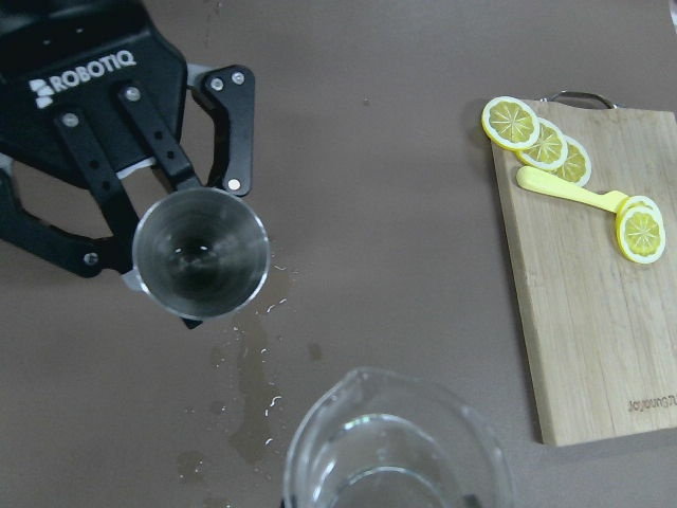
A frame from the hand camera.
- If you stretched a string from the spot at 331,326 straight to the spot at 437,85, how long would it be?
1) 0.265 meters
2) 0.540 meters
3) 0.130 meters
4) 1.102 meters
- 1)
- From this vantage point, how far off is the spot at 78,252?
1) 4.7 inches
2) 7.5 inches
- 2)
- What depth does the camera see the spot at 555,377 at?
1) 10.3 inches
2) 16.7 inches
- 2)
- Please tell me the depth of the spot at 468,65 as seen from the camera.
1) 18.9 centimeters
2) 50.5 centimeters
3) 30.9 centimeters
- 2)
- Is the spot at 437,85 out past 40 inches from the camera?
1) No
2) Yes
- 1)
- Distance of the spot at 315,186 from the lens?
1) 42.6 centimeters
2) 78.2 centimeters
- 1)
